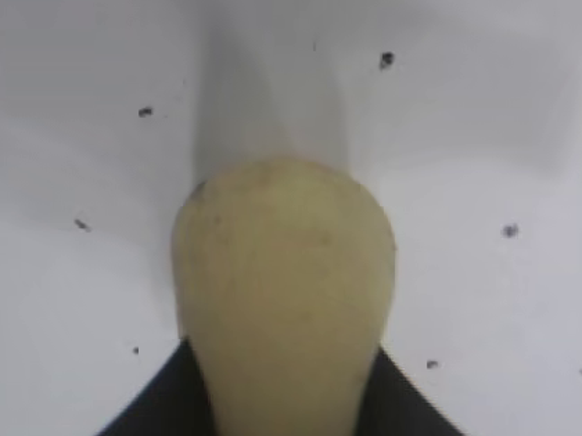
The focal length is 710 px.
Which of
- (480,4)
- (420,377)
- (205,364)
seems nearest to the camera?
(205,364)

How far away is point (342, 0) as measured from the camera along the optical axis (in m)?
0.119

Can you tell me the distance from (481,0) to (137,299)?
88mm

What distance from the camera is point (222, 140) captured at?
131 millimetres

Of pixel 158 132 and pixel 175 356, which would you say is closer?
pixel 175 356

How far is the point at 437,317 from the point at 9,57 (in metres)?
0.093

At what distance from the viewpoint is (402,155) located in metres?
0.131

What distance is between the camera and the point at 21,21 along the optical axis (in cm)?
12.3

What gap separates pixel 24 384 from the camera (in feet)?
0.521

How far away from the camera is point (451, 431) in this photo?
0.274 feet

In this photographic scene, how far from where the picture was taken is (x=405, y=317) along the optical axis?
0.466 feet

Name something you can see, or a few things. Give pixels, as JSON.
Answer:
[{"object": "pastry", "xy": [283, 303]}]

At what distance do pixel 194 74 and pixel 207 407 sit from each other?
0.204ft

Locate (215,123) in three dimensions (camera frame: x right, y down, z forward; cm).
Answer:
(-1.4, -1.7, 12.9)

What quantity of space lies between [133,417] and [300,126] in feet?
0.208

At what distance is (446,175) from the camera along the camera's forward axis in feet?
0.431

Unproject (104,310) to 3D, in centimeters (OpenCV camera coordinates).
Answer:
(-3.9, 1.9, 14.9)

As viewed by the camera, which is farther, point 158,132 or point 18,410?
point 18,410
